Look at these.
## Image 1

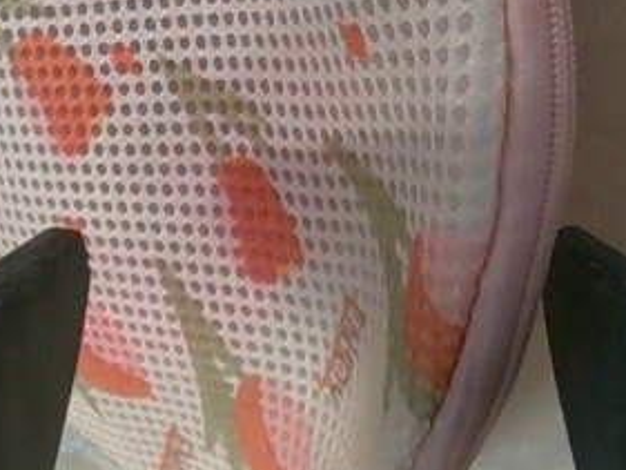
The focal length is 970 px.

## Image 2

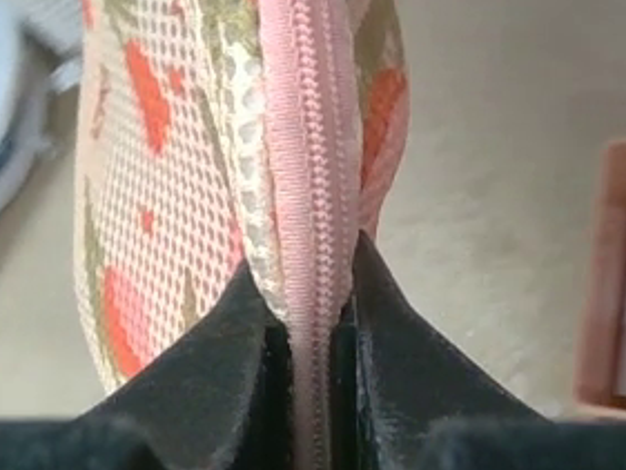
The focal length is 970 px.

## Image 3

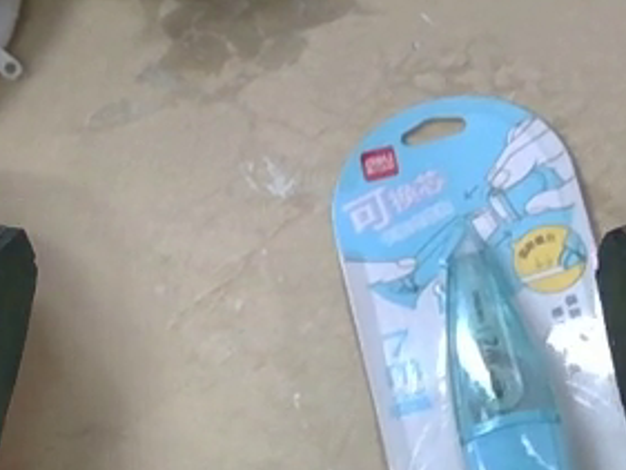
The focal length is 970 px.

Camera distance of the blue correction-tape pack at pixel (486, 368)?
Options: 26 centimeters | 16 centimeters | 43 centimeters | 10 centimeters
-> 26 centimeters
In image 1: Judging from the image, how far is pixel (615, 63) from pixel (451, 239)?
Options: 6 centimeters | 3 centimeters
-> 6 centimeters
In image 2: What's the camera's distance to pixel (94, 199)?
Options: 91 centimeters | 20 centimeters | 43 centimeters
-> 20 centimeters
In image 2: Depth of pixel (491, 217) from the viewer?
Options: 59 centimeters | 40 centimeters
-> 40 centimeters
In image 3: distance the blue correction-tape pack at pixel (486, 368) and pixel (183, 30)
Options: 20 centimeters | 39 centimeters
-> 20 centimeters
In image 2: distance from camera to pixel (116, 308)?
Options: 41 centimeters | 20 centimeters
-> 20 centimeters
